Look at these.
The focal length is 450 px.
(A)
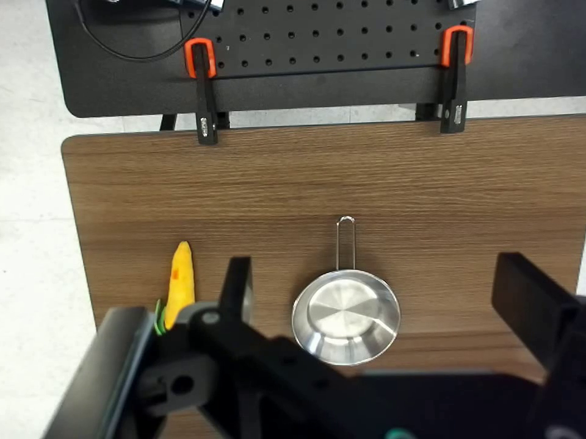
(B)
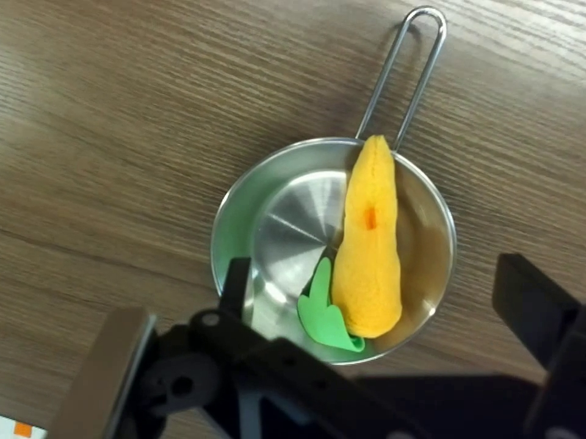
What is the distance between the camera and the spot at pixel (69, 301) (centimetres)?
31.3cm
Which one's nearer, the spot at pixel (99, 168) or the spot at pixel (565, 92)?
the spot at pixel (565, 92)
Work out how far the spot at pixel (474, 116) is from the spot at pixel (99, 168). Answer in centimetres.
22.5cm
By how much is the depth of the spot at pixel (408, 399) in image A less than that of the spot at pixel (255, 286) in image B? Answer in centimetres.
19.7cm
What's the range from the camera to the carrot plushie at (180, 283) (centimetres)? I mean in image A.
52.1cm
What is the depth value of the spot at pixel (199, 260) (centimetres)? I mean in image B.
29.5cm
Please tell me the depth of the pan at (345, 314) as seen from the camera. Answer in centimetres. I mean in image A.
58.0cm
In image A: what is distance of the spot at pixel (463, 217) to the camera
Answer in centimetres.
53.7cm
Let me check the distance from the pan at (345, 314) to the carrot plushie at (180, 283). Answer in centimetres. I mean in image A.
21.3cm
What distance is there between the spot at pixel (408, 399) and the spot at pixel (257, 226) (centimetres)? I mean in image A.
46.6cm
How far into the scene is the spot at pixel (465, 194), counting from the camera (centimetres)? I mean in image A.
52.6cm
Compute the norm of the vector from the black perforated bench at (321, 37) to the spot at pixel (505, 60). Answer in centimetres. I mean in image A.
19.7cm
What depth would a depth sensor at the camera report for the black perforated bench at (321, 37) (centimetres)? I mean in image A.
45.6cm
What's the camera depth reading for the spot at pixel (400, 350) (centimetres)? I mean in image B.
30.3cm
